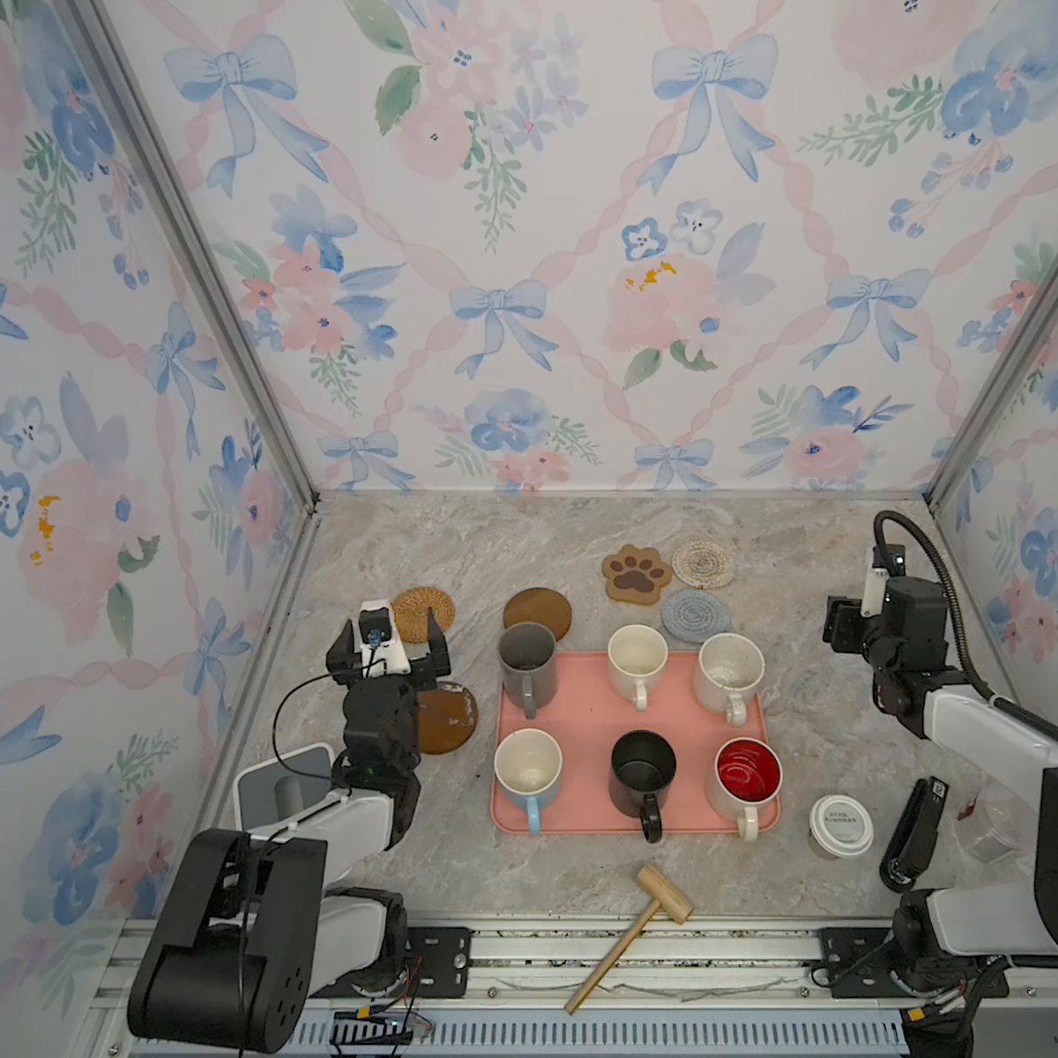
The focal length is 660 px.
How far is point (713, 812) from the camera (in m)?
0.861
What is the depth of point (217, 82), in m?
0.763
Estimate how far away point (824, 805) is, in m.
0.797
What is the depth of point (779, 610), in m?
1.073
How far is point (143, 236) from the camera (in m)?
0.816
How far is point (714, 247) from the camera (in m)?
0.920
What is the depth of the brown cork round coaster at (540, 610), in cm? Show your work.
Edge pixels: (508, 604), (573, 616)
Actual size ≈ 10.8 cm
Size in pixels = sqrt((573 - 508)^2 + (616 - 604)^2) = 66 px
Distance from the camera = focal length * actual size / size in pixels = 660 * 10.8 / 66 = 108.0 cm
